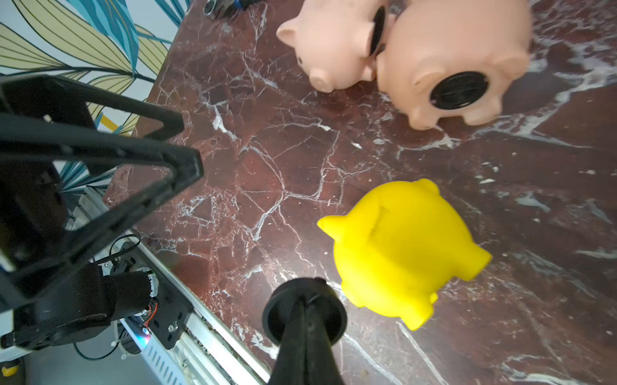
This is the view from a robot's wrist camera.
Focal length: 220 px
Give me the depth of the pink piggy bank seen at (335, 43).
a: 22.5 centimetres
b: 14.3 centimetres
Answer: a
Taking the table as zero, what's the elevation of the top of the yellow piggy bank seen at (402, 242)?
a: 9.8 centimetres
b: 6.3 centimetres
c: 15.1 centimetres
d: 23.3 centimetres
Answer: a
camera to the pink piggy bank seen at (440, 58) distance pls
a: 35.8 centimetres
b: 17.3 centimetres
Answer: b
